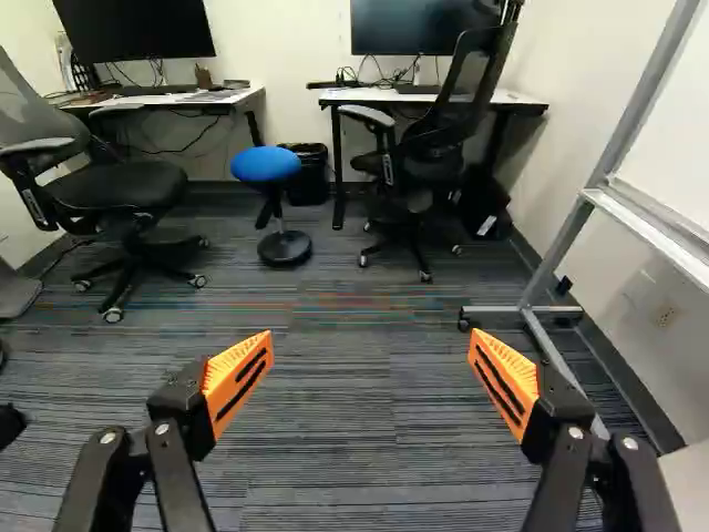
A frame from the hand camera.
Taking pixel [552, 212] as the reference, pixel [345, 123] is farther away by 0.5 m.
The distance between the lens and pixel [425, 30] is 1.4 m.
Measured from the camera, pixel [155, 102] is 1.3 m away.
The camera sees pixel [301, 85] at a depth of 1.7 m.
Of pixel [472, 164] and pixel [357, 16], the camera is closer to pixel [357, 16].
